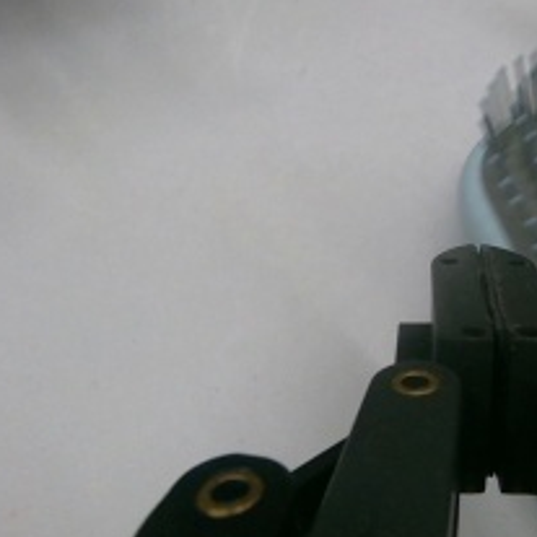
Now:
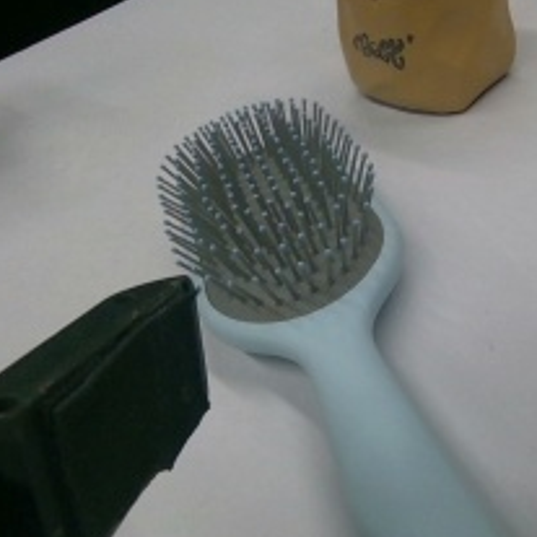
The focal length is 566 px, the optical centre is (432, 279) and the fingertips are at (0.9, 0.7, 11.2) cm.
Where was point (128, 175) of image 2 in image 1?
[319, 76]
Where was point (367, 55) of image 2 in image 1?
out of view
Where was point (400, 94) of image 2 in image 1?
out of view
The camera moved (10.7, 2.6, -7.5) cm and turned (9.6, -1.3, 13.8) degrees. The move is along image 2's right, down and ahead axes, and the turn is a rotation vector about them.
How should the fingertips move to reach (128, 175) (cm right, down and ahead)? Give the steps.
Same point in image 1: (319, 76)
Lens distortion: small
With the camera's turn undone = (319, 76) rotated by (-9.6, 1.3, -13.8) degrees = (304, 207)
Parallax in x = 304 - 128 = 176 px
Pixels from centre = 304 - 432 = -128 px
Depth = (focal length * move right - pixels from centre * move ahead) / parallax = (566 * 10.7 - (-128) * (-7.5)) / 176 = (6056.2 - 960) / 176 = 5096.2 / 176 = 29.0 cm
Right of the camera = (x - centre x) * depth / focal length = (128 - 432) * 29.0 / 566 = -15.6 cm
Down from the camera = (y - centre y) * depth / focal length = (175 - 279) * 29.0 / 566 = -5.3 cm
Offset = (right, down, depth) - fingertips = (-15.6, -5.3, 29.0) - (0.9, 0.7, 11.2) = (-16.5, -6.0, 17.8) cm
Between the fingers? no
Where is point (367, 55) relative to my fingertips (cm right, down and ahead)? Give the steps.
Same point in image 1: out of view, so can't triangulate
Depth ≈ 26.4 cm
Right of the camera = (x - centre x) * depth / focal length = (367 - 432) * 26.4 / 566 = -3.0 cm
Down from the camera = (y - centre y) * depth / focal length = (55 - 279) * 26.4 / 566 = -10.4 cm
Offset = (right, down, depth) - fingertips = (-3.0, -10.4, 26.4) - (0.9, 0.7, 11.2) = (-3.9, -11.1, 15.2) cm
Between the fingers? no
